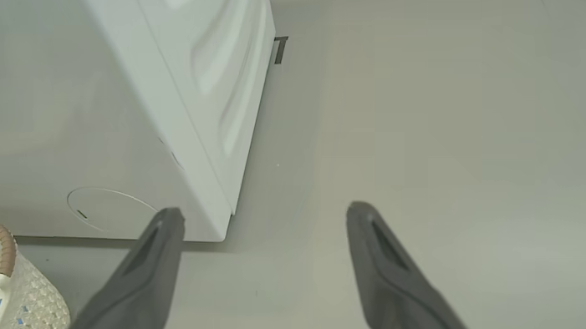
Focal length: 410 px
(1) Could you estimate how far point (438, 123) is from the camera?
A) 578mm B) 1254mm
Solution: A
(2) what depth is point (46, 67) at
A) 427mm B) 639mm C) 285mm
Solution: C
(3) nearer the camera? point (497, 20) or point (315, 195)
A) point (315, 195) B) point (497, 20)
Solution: A
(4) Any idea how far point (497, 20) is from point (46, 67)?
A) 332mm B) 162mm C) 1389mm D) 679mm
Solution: D
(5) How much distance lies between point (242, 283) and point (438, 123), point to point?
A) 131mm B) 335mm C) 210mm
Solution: B
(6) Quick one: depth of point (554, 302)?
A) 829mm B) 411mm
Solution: B
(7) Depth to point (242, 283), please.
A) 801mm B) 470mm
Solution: B
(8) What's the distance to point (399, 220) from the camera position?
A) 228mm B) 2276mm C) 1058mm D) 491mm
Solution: D
